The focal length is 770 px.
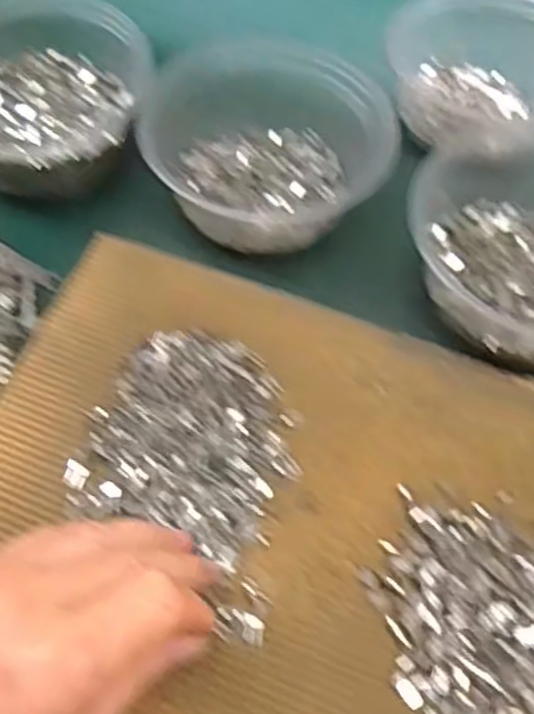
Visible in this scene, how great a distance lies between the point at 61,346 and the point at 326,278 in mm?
151

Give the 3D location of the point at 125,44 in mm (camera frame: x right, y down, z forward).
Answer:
(-81, -179, 433)

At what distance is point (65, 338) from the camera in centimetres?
39.4

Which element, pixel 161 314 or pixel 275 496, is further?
pixel 161 314

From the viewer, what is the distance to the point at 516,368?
16.15 inches

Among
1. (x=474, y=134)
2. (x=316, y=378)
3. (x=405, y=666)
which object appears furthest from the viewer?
(x=474, y=134)

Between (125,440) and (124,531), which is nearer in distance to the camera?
(124,531)

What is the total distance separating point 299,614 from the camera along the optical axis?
333 millimetres

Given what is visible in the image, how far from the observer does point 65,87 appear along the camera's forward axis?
1.547ft

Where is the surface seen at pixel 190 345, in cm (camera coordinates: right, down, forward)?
(-3.9, -0.6, 38.6)

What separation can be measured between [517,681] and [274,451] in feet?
0.44

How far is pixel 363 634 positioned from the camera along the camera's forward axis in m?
0.33

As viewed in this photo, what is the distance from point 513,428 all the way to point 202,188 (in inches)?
8.24

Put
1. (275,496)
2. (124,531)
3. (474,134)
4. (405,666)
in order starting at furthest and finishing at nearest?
1. (474,134)
2. (275,496)
3. (405,666)
4. (124,531)

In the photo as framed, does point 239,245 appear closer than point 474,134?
Yes

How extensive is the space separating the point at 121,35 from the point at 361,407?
251 mm

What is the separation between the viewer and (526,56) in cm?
52.1

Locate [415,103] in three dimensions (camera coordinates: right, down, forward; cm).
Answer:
(8.9, -15.4, 48.0)

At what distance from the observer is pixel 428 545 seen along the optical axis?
34.9cm

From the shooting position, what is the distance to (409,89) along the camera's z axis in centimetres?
48.5

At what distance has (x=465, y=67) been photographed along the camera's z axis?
508mm

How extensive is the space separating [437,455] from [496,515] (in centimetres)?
3.6

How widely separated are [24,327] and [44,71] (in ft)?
0.60
